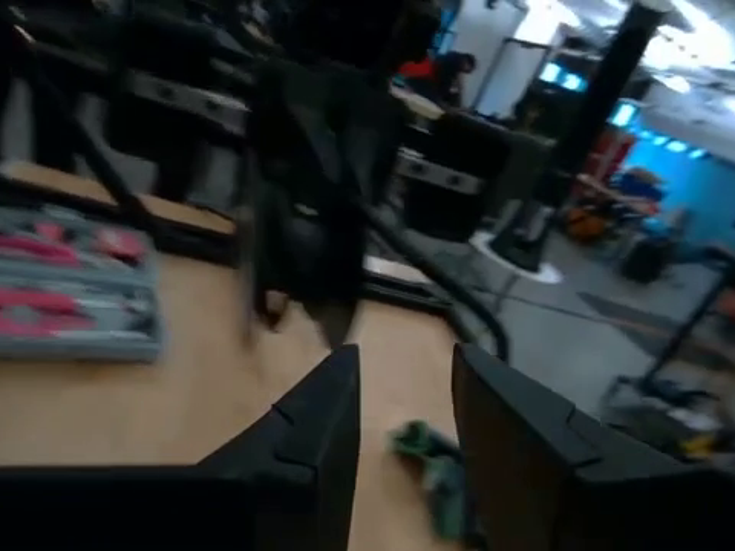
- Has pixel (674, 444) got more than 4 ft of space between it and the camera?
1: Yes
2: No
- 1
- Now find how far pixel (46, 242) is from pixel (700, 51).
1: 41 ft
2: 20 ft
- 2
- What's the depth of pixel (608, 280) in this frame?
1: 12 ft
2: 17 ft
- 2
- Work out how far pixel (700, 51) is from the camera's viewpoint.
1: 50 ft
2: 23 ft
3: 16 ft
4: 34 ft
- 3
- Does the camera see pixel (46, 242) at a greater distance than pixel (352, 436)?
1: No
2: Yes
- 2
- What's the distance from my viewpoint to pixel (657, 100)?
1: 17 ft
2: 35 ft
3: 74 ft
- 1
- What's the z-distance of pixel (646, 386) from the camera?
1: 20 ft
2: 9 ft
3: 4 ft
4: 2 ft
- 2
